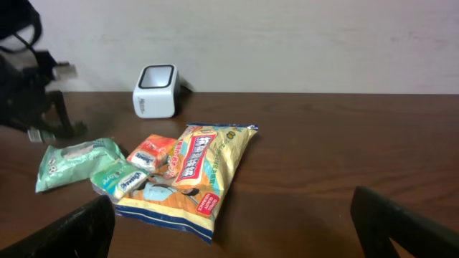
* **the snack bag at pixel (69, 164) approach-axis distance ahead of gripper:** 21 cm.
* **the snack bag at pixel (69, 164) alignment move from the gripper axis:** Left by 23 cm, down by 12 cm.
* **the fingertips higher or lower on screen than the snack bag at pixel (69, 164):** Lower.
